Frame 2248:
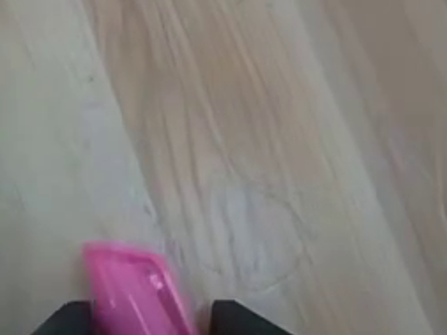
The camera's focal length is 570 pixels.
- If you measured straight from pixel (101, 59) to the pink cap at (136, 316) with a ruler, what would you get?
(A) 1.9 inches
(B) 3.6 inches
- (A) 1.9 inches
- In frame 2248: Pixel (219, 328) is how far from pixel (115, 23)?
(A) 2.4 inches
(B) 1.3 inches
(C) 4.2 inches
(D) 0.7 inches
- (A) 2.4 inches
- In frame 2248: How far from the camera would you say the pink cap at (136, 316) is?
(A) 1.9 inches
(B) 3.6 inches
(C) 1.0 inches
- (B) 3.6 inches
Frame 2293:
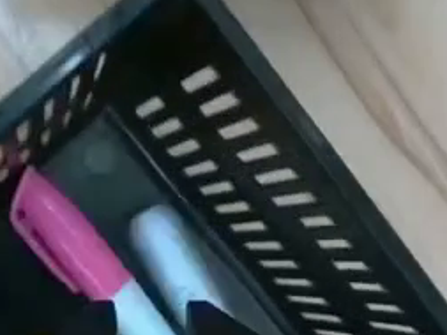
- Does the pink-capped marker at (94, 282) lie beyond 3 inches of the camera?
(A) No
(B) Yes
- (B) Yes
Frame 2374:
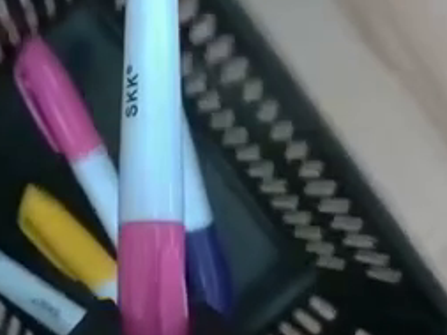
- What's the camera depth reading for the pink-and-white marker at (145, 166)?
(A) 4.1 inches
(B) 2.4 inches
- (A) 4.1 inches
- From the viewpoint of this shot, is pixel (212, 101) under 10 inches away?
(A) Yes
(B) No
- (A) Yes
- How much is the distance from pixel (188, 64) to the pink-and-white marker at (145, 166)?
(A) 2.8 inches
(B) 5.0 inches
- (A) 2.8 inches
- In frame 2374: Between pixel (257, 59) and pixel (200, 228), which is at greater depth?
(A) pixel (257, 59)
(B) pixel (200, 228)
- (B) pixel (200, 228)
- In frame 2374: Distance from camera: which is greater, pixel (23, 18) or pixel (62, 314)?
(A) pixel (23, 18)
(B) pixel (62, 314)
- (B) pixel (62, 314)
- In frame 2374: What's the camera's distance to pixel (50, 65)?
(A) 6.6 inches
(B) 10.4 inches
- (A) 6.6 inches
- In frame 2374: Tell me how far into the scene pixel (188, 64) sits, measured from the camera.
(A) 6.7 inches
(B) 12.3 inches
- (A) 6.7 inches
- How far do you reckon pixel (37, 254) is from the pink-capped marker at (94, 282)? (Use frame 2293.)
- 0.7 inches
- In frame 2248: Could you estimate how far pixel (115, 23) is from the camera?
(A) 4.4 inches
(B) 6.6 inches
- (A) 4.4 inches
